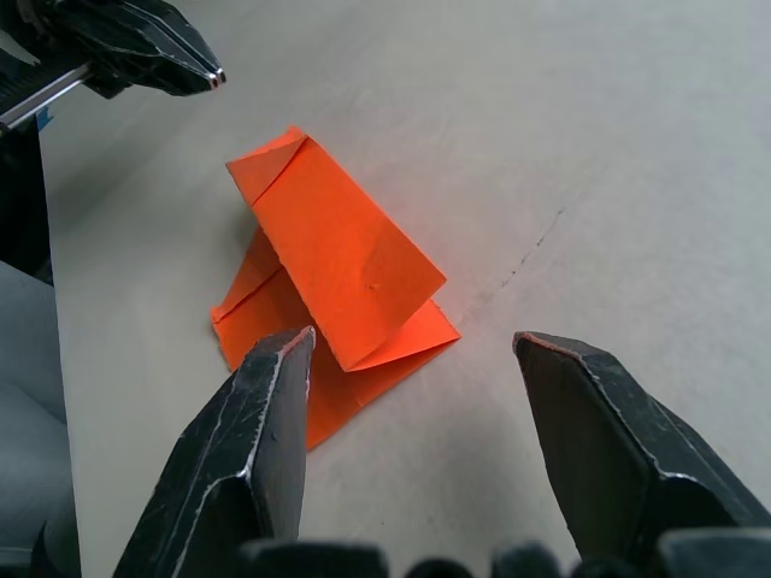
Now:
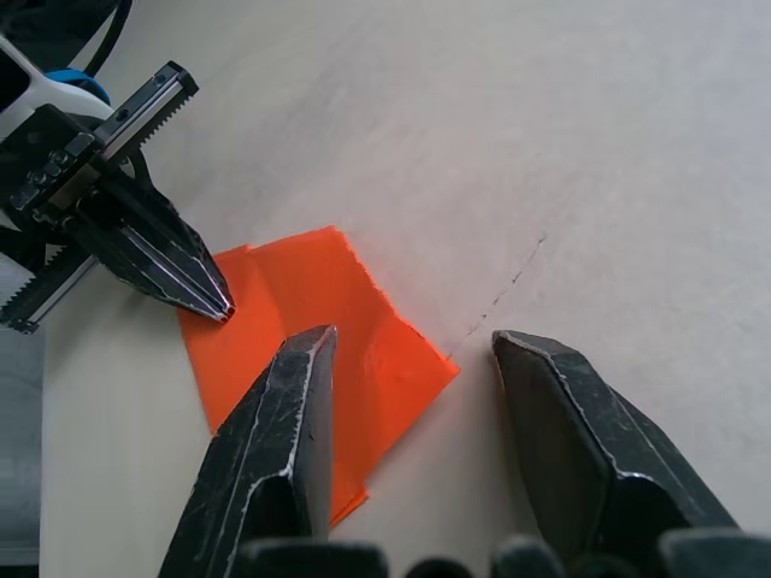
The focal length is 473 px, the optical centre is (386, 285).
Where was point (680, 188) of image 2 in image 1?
[697, 155]
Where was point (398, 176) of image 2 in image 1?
[444, 150]
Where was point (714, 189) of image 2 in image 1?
[725, 155]
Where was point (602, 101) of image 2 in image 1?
[628, 90]
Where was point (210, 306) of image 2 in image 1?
moved
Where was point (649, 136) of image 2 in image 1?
[669, 117]
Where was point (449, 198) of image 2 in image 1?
[496, 166]
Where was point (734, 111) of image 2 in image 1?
[737, 98]
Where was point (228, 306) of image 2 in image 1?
moved
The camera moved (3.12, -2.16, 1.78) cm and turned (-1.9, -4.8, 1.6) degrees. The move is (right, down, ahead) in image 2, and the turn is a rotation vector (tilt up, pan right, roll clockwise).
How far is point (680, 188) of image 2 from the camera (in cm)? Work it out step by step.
Same point in image 1: (697, 155)
Lens distortion: small
Corrected for the turn = (697, 155) rotated by (1.9, 4.8, -1.6) degrees = (757, 119)
Shift in x = 757 - 680 = 77 px
Pixels from centre = 757 - 386 = 371 px
Depth = (focal length * move right - pixels from centre * move ahead) / shift = (473 * 3.12 - 371 * 1.78) / 77 = (1475.76 - 660.38) / 77 = 815.38 / 77 = 10.6 cm
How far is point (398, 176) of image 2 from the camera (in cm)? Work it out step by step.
Same point in image 1: (444, 150)
Lens distortion: small
Corrected for the turn = (444, 150) rotated by (1.9, 4.8, -1.6) degrees = (481, 129)
Shift in x = 481 - 398 = 83 px
Pixels from centre = 481 - 386 = 95 px
Depth = (focal length * move right - pixels from centre * move ahead) / shift = (473 * 3.12 - 95 * 1.78) / 83 = (1475.76 - 169.1) / 83 = 1306.66 / 83 = 15.7 cm
